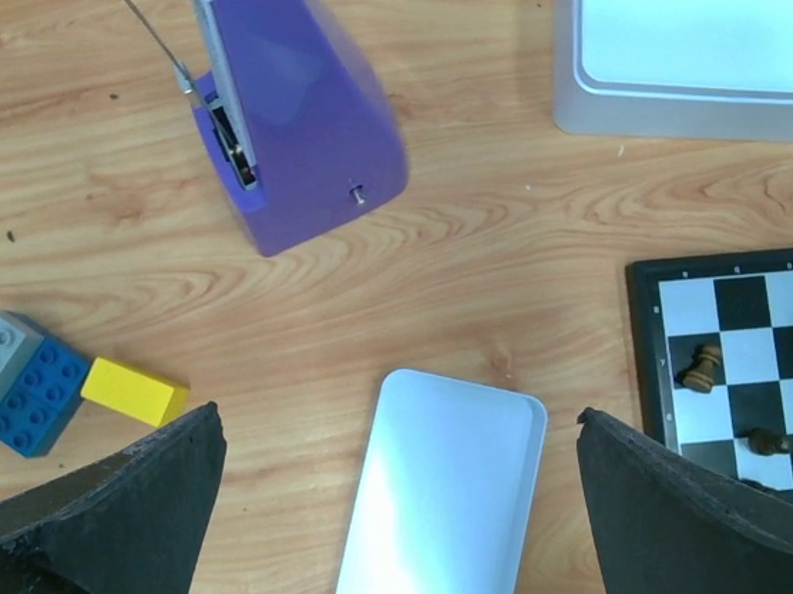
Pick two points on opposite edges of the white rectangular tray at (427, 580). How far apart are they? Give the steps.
Actual size ≈ 10.1 cm
Edge pixels: (352, 523), (519, 558)
Size in pixels = sqrt((519 - 352)^2 + (558 - 523)^2) = 171 px
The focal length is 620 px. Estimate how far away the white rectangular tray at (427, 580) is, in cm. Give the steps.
Depth = focal length * actual size / size in pixels = 620 * 10.1 / 171 = 36.6 cm
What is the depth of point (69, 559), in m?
0.08
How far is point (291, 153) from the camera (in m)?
0.29
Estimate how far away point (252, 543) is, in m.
0.37
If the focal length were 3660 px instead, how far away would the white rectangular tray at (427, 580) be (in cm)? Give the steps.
Depth = focal length * actual size / size in pixels = 3660 * 10.1 / 171 = 216.2 cm
